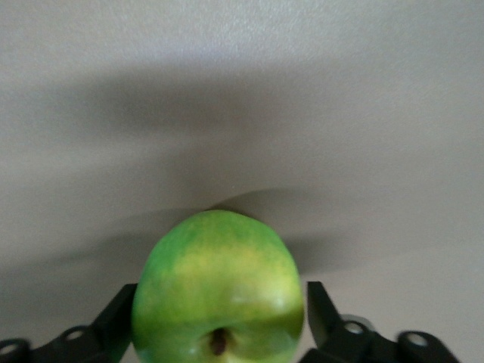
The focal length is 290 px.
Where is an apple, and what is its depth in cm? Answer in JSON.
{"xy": [219, 298], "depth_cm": 10.8}
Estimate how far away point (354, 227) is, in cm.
17.1
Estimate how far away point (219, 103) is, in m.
0.14
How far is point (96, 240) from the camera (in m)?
0.17
